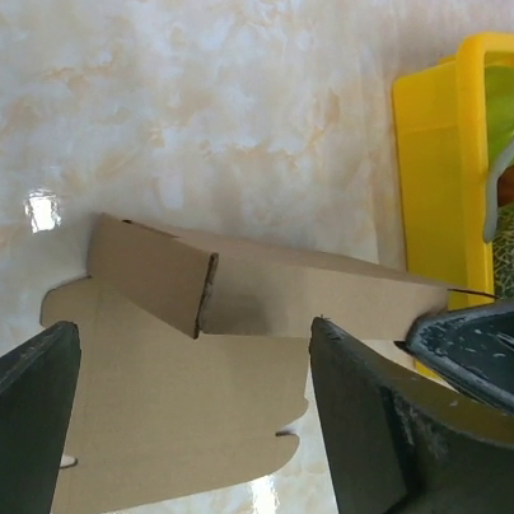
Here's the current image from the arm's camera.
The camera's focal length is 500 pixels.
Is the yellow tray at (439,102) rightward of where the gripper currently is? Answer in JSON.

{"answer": true}

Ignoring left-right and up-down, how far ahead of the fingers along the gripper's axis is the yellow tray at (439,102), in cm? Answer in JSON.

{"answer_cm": 20.1}

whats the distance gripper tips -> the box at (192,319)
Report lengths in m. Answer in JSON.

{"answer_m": 0.005}

